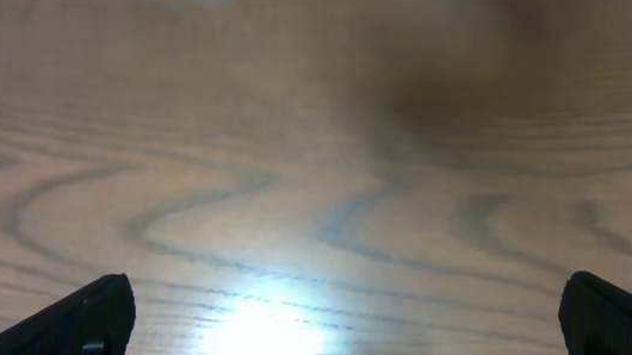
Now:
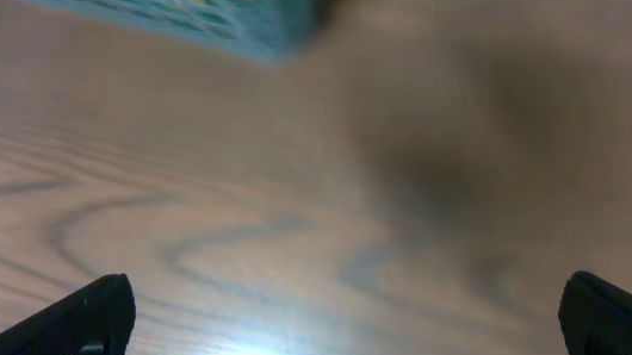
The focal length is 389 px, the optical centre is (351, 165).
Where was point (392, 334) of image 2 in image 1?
[379, 289]
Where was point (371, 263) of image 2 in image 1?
[350, 218]
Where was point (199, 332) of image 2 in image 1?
[177, 306]
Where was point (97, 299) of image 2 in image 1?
on the gripper
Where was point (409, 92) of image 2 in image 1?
[379, 18]
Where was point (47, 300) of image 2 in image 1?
[13, 288]
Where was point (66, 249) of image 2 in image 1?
[23, 234]
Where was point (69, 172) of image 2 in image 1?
[9, 150]
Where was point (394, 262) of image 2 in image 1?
[375, 214]
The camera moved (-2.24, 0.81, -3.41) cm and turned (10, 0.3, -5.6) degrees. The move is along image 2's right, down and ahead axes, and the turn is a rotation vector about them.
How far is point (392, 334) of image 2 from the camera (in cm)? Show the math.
Same point in image 1: (379, 289)
Lens distortion: small
With the camera's turn undone = (379, 289) rotated by (-10, -0.3, 5.6) degrees = (362, 371)
Disparity in y = 371 - 334 = 37 px
Pixels from centre = 371 - 165 = 206 px
Depth = (focal length * move down - pixels from centre * move ahead) / disparity = (389 * 0.81 - 206 * (-3.41)) / 37 = (315.09 - (-702.46)) / 37 = 1017.55 / 37 = 27.5 cm
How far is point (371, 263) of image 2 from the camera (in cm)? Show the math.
Same point in image 1: (350, 218)
Lens distortion: small
With the camera's turn undone = (350, 218) rotated by (-10, -0.3, 5.6) degrees = (339, 289)
Disparity in x = 339 - 371 = -32 px
Pixels from centre = 339 - 351 = -12 px
Depth = (focal length * move right - pixels from centre * move ahead) / disparity = (389 * (-2.24) - (-12) * (-3.41)) / (-32) = (-871.36 - 40.92) / (-32) = -912.28 / (-32) = 28.5 cm
